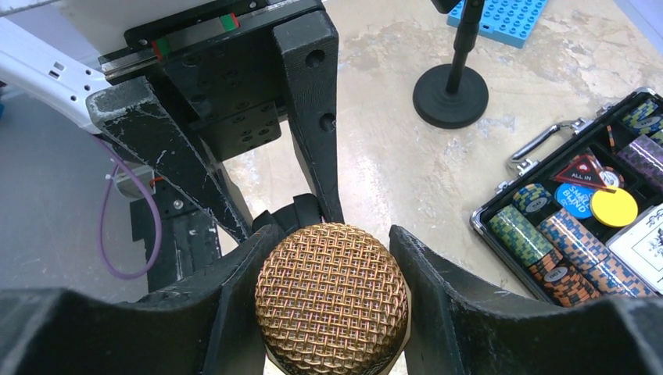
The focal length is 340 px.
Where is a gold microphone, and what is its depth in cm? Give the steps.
Pixel: (332, 292)
Opposite edges: (256, 299), (410, 299)
Size in the image = 410 - 256 = 154 px
Physical size: about 4.4 cm
Depth = focal length * physical size / size in the image = 340 * 4.4 / 154 = 9.7 cm
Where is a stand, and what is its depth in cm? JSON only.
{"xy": [449, 98], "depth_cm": 50.3}
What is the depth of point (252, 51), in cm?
12.5
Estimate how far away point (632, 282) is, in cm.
36.0
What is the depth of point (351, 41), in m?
0.583
